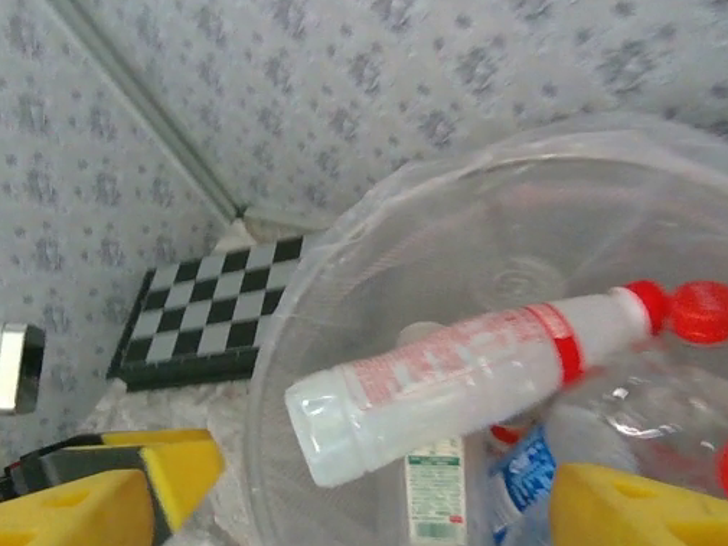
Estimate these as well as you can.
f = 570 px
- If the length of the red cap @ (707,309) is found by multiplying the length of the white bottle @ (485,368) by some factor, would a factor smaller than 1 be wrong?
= no
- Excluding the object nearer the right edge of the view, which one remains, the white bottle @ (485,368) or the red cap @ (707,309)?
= the white bottle
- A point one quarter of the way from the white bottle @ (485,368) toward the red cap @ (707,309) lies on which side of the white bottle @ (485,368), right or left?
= right
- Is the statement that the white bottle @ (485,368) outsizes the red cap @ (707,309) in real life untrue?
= no
